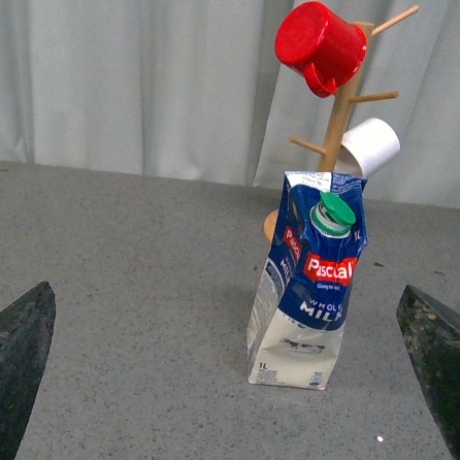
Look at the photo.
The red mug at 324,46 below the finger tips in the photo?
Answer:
No.
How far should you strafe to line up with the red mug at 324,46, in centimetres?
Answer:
Close to 12.6 centimetres to the right.
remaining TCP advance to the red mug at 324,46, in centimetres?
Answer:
About 35.4 centimetres.
